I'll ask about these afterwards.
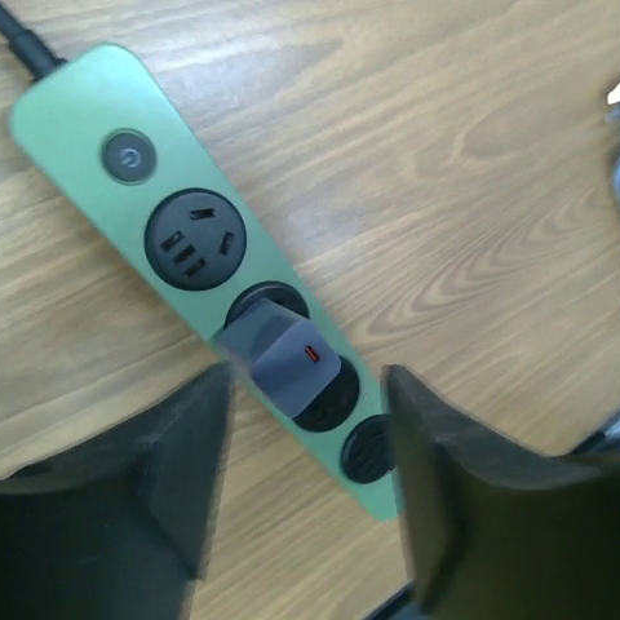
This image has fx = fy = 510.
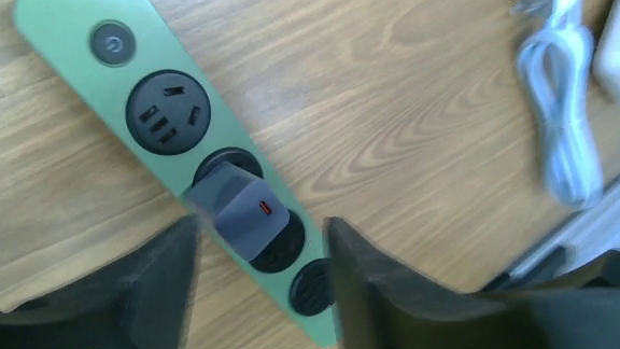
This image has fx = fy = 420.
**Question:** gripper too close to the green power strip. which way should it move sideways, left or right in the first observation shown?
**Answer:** Right.

